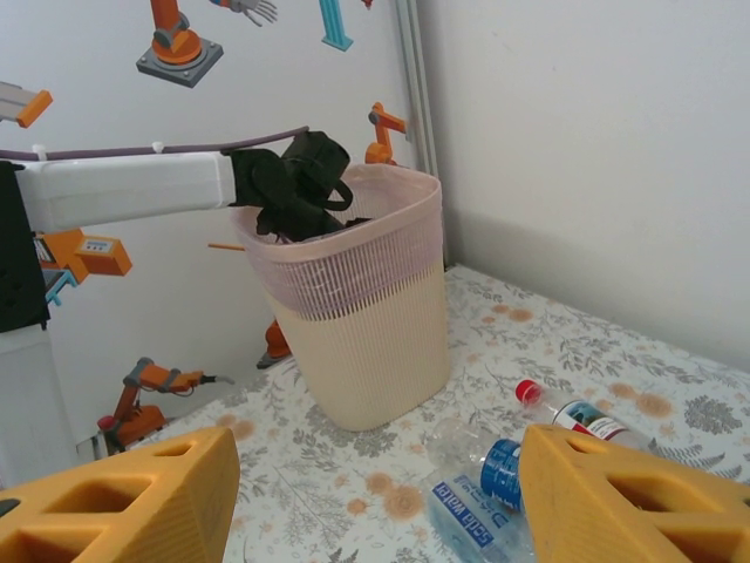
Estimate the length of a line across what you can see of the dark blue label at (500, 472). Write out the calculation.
True span ~ 6.2 cm
Edge pixels: (499, 440), (501, 502)
Span in pixels = sqrt((501 - 499)**2 + (502 - 440)**2) = 62 px
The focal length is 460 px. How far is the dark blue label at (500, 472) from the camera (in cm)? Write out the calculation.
Depth = focal length * true span / span in pixels = 460 * 6.2 / 62 = 46.0 cm
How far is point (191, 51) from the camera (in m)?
0.665
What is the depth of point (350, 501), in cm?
55.0
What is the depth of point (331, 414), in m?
0.652
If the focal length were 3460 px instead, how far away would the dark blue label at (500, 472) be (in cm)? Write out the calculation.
Depth = focal length * true span / span in pixels = 3460 * 6.2 / 62 = 346.0 cm
